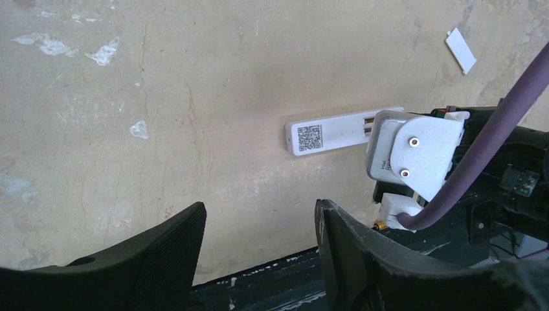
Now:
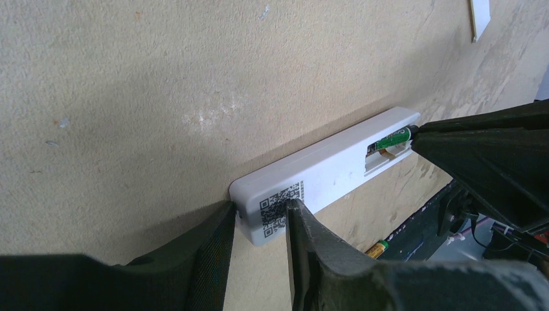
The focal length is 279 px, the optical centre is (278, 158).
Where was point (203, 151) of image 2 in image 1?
[274, 104]
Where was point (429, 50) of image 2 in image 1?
[418, 75]
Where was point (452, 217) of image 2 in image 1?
[480, 224]
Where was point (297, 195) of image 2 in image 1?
[318, 133]
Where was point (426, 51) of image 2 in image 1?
[416, 76]
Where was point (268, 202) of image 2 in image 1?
[302, 130]
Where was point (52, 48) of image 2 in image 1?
[232, 55]
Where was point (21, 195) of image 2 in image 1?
[212, 102]
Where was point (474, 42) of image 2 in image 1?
[464, 74]
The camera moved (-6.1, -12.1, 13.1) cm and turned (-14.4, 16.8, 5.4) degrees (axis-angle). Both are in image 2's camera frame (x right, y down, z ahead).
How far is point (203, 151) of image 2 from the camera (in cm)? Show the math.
Same point in image 1: (274, 104)
Lens distortion: small
Corrected for the turn = (274, 104) rotated by (14.4, -16.8, -5.4) degrees = (175, 25)
Disparity in y = 25 - 151 = -126 px
Pixels from centre = 25 - 158 = -133 px
Depth = (focal length * move down - pixels from centre * move ahead) / disparity = (279 * (-12.1) - (-133) * 13.1) / (-126) = (-3375.9 - (-1742.3)) / (-126) = -1633.6 / (-126) = 13.0 cm
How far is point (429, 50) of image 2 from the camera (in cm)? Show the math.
Same point in image 1: (418, 75)
Lens distortion: small
Corrected for the turn = (418, 75) rotated by (14.4, -16.8, -5.4) degrees = (325, -7)
Disparity in x = 325 - 429 = -104 px
Pixels from centre = 325 - 278 = 47 px
Depth = (focal length * move right - pixels from centre * move ahead) / disparity = (279 * (-6.1) - 47 * 13.1) / (-104) = (-1701.9 - 615.7) / (-104) = -2317.6 / (-104) = 22.3 cm
